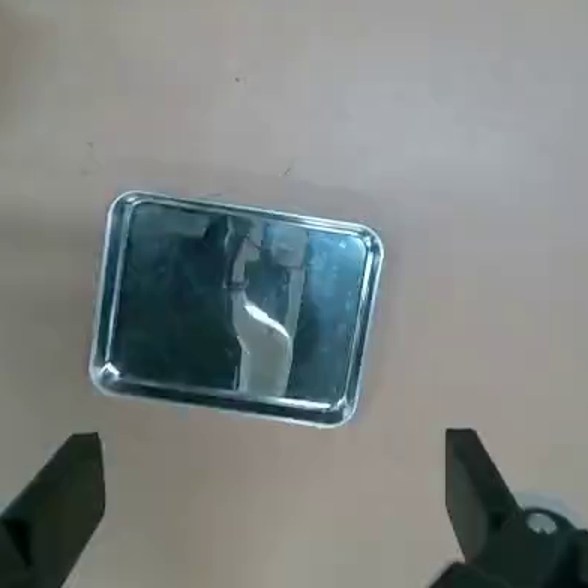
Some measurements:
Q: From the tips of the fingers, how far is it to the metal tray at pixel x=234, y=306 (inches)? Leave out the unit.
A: 16.7
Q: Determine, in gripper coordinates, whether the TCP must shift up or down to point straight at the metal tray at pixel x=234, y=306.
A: down
